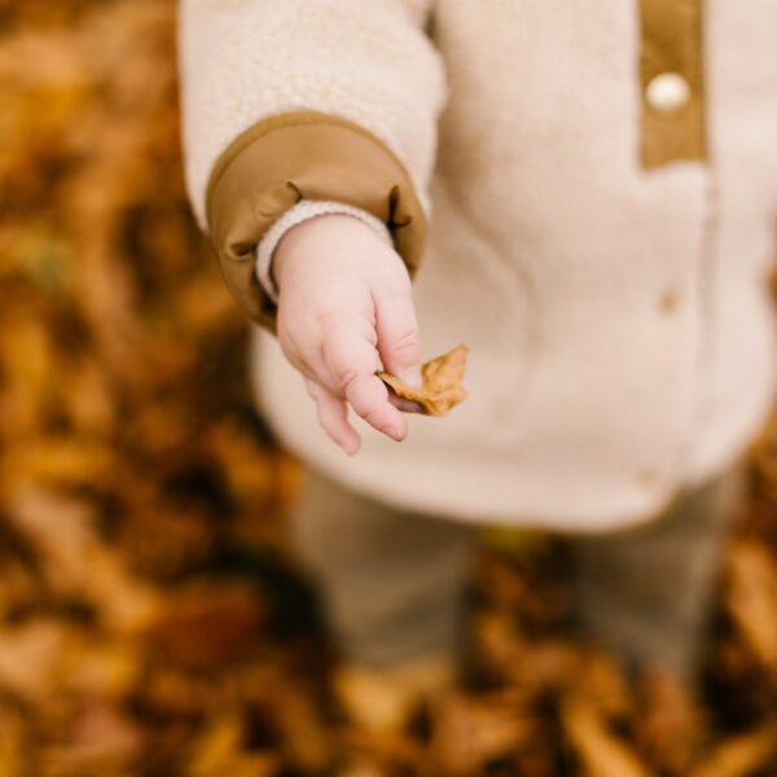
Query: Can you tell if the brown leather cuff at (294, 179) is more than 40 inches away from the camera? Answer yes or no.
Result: no
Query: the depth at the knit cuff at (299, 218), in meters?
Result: ~0.587 meters
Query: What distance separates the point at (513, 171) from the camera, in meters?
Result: ~0.713 meters
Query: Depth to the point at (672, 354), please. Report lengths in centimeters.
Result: ~80.4 centimeters
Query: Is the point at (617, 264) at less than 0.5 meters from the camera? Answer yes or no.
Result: no
